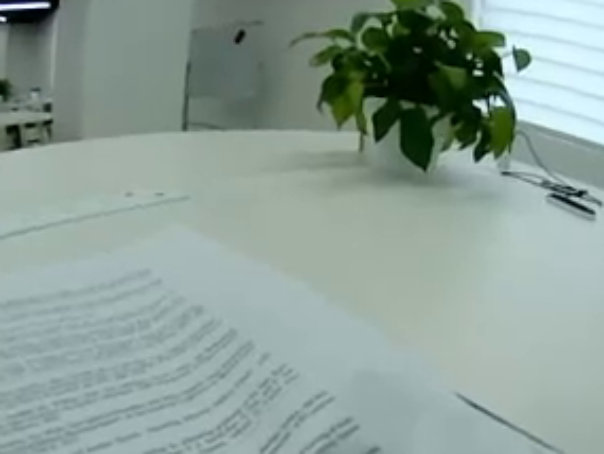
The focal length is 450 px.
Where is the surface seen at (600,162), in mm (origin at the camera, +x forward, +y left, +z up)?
(1829, -1445, 387)

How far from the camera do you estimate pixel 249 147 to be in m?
0.893

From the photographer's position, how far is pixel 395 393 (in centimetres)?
16.2

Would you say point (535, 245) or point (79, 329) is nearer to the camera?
point (79, 329)

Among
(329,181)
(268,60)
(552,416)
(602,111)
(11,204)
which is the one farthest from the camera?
(268,60)

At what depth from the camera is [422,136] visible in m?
0.666

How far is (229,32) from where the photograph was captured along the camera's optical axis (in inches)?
124.75

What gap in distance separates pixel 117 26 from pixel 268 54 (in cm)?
115.4

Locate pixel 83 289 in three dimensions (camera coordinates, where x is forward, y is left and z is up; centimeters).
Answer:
(22.6, 12.2, -3.0)

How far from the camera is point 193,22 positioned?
3.668 m

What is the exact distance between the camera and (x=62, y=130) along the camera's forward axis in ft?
8.331

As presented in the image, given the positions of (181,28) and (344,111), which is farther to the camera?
(181,28)

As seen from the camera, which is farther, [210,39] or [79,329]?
[210,39]

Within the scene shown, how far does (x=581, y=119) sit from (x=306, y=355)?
2.266 meters

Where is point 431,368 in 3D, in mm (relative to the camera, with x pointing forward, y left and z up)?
(204, -64, -68)

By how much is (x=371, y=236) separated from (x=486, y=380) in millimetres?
213

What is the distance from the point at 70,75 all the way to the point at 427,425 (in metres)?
2.869

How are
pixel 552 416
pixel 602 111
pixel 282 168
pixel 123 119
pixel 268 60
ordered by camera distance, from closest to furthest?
pixel 552 416
pixel 282 168
pixel 602 111
pixel 123 119
pixel 268 60

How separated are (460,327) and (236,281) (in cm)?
13.6

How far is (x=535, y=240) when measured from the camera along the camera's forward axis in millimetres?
477

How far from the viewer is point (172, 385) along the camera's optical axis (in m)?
0.159

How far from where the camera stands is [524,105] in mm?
2060

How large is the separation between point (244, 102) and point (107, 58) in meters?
1.204
